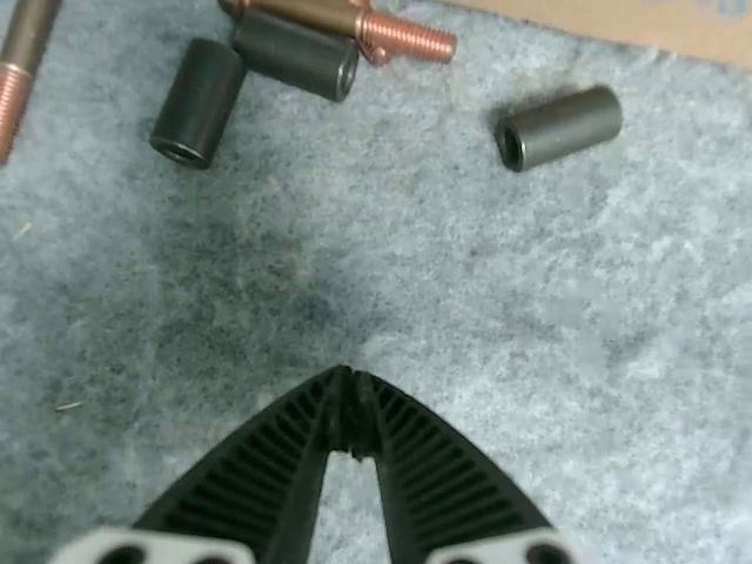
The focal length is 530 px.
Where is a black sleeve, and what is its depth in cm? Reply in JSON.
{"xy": [197, 105], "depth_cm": 15.2}
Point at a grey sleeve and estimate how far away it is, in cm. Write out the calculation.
Position in the image: (558, 128)
Endpoints: (549, 100), (569, 154)
Apparent span = √((569 - 549)² + (154 - 100)²) = 58 px
Actual span ≈ 1.8 cm
Distance from the camera = focal length · actual span / apparent span = 530 · 1.8 / 58 = 16.4 cm
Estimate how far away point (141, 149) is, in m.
0.162
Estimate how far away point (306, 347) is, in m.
0.153
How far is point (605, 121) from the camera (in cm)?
16.0
